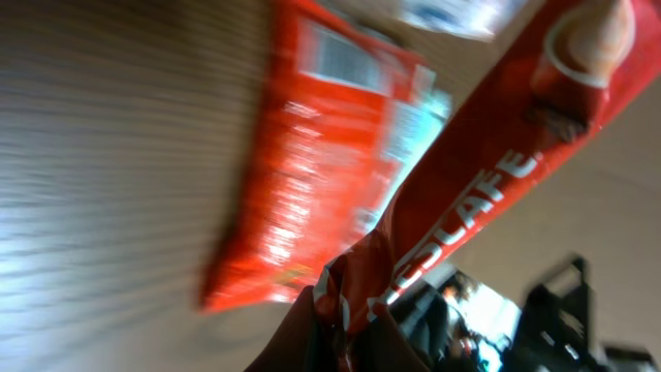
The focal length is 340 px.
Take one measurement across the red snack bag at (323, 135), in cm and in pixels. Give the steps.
Physical span ≈ 15.3 cm
Edge pixels: (285, 301), (350, 24)
Span in pixels = √((350 - 285)² + (301 - 24)²) = 285 px
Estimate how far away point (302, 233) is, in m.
0.165
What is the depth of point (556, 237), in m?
0.856
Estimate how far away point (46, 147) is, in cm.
9.6
